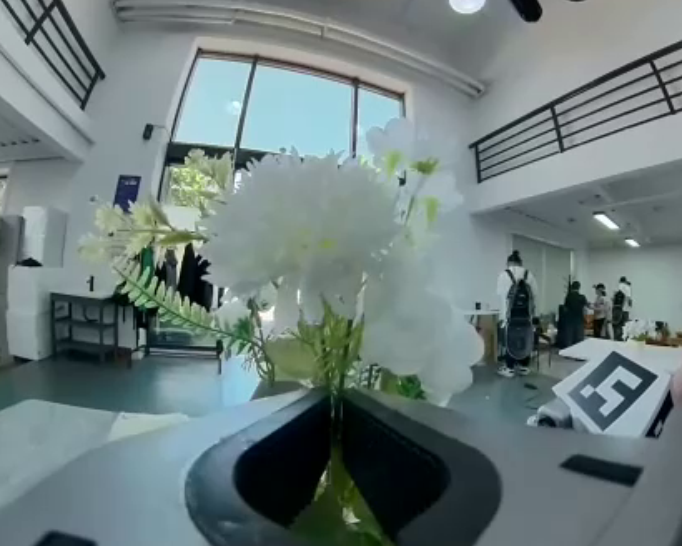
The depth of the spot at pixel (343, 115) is 371.6 cm.
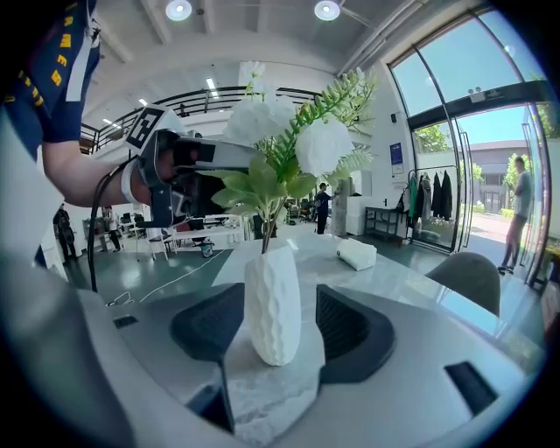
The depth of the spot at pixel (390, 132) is 214.8 cm.
